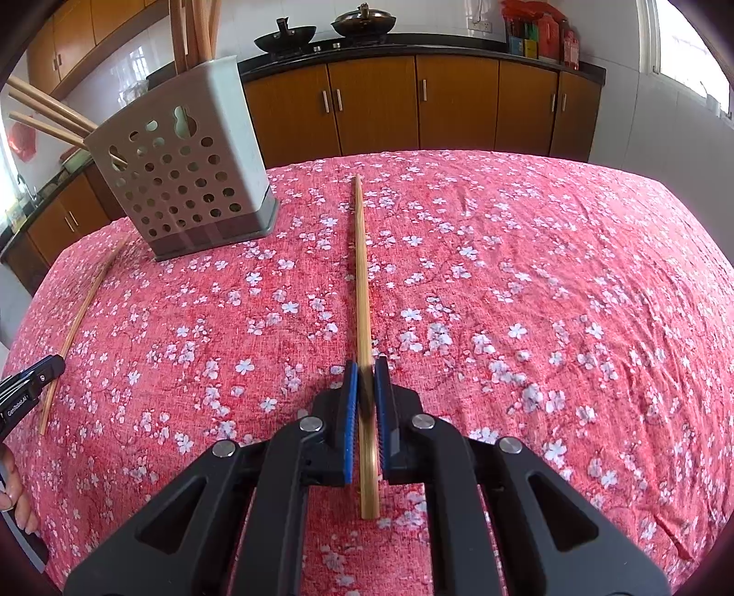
What distance separates pixel (456, 337) from the camera?
a) 7.8 inches
b) 11.8 inches
c) 5.2 inches
d) 17.7 inches

c

Which one is closer up, pixel (466, 289) or pixel (269, 120)?
a) pixel (466, 289)
b) pixel (269, 120)

a

Report the depth value at pixel (385, 500).
a) 0.7 inches
b) 1.6 inches
c) 3.5 inches

c

What's the range from the camera to pixel (152, 340)?
a) 5.8 inches
b) 11.2 inches

a

depth of pixel (502, 184)
a) 1.9 inches
b) 4.2 inches
c) 8.9 inches

c

If you stretched a string from pixel (385, 500) straight to pixel (152, 340), how long would it be?
a) 4.7 inches
b) 6.7 inches
c) 3.4 inches

b

Give the depth of pixel (174, 378) relative to the camera.
a) 5.1 inches
b) 1.3 inches
c) 2.6 inches
d) 9.9 inches

a

